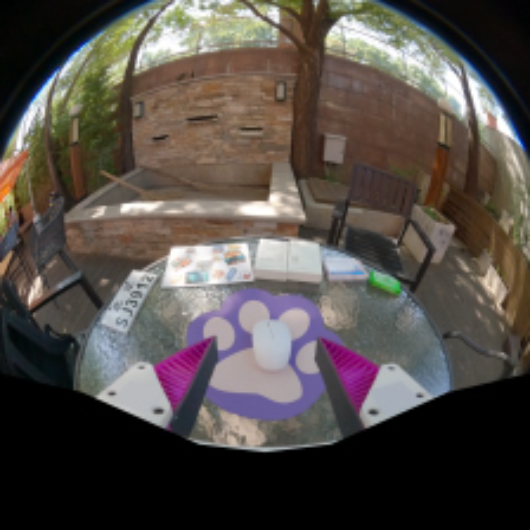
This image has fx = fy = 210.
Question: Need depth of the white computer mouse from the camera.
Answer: about 0.30 m

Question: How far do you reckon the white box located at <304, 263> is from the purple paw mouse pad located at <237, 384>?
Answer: about 0.30 m

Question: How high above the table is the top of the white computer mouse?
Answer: about 0.05 m

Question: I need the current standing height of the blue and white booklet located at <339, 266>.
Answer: about 0.02 m

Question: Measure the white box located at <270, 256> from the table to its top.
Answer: about 0.03 m

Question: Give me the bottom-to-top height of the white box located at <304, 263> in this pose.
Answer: about 0.03 m

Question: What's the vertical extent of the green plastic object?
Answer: about 0.02 m

